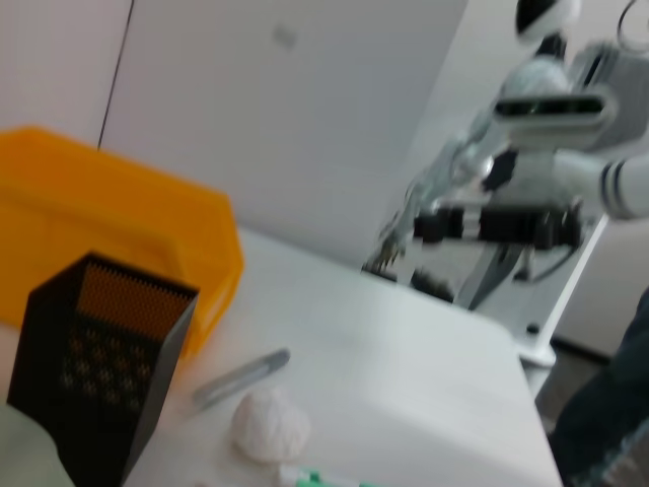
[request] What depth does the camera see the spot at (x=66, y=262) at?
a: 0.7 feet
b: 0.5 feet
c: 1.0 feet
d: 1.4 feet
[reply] d
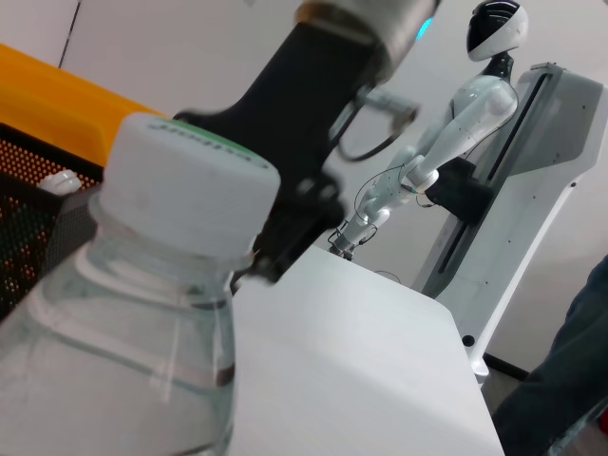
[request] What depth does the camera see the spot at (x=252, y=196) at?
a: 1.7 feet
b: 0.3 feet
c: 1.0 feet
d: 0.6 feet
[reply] b
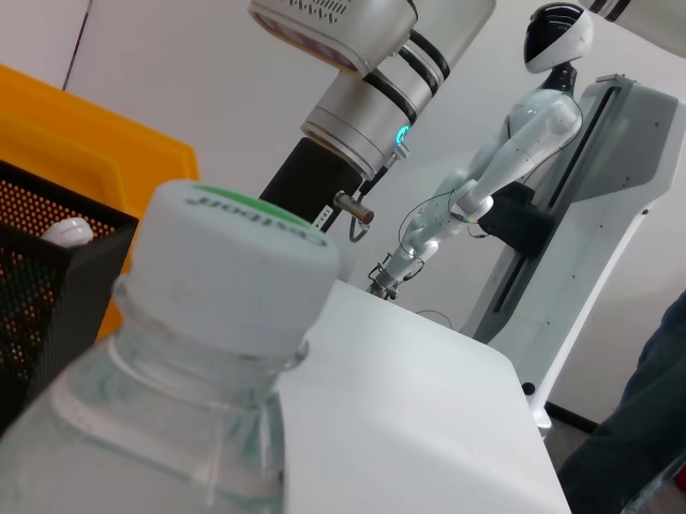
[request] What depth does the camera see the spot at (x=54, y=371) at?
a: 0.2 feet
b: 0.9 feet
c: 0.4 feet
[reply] b
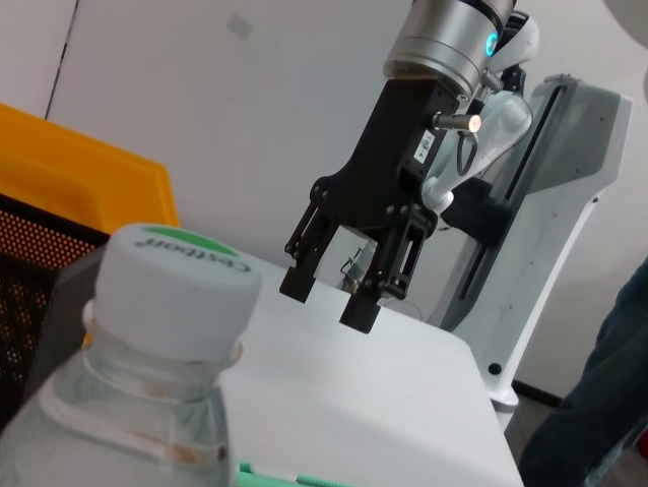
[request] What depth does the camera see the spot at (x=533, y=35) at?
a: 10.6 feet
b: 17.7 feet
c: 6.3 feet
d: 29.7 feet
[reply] c
